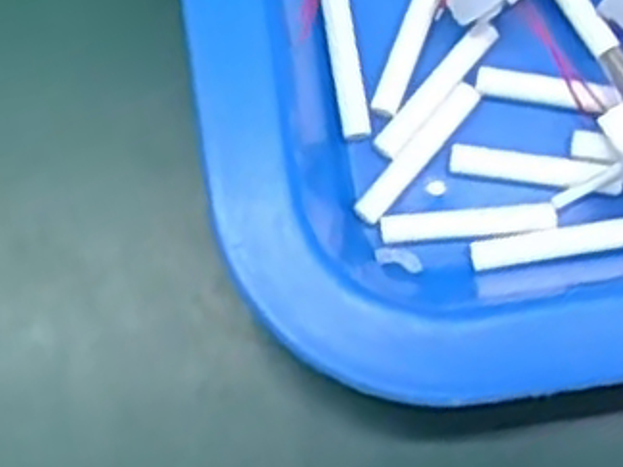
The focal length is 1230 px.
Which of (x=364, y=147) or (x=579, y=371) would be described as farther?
(x=364, y=147)

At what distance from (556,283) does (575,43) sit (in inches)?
1.66

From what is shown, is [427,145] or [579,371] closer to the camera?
[579,371]

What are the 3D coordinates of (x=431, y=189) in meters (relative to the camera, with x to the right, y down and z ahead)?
(0.021, -0.008, 0.217)

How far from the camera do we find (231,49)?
193 mm

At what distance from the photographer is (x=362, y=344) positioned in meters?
0.185

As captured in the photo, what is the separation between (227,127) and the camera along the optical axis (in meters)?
0.191

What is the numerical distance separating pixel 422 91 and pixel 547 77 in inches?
0.87

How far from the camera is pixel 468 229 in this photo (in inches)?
8.44

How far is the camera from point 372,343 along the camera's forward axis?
185mm

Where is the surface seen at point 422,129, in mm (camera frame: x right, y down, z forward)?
(20, -18, 218)

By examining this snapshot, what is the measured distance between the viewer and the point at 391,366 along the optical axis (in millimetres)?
184

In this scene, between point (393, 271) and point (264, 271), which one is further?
point (393, 271)

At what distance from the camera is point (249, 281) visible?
0.186 meters

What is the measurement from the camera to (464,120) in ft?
0.716

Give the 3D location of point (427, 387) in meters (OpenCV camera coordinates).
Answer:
(0.017, 0.023, 0.184)

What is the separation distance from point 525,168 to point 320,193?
0.120 feet

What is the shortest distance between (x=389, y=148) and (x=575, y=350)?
53mm

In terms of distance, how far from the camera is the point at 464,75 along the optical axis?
0.219 meters

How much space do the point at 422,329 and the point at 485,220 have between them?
0.120 ft
